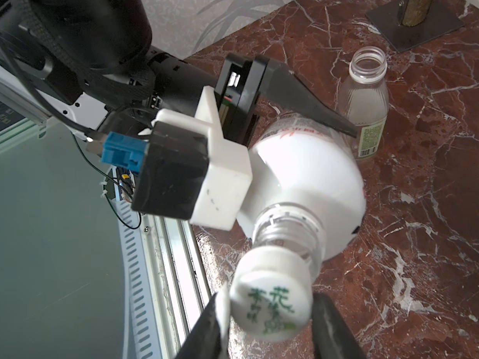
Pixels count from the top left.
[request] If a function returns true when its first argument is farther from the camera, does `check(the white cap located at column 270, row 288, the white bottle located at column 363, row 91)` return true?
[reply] No.
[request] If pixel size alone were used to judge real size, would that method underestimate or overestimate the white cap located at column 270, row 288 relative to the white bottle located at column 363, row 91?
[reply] Overestimate.
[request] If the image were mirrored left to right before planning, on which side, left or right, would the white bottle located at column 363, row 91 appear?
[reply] Left.
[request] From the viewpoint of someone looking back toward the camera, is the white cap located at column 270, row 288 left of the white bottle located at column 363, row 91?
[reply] No.
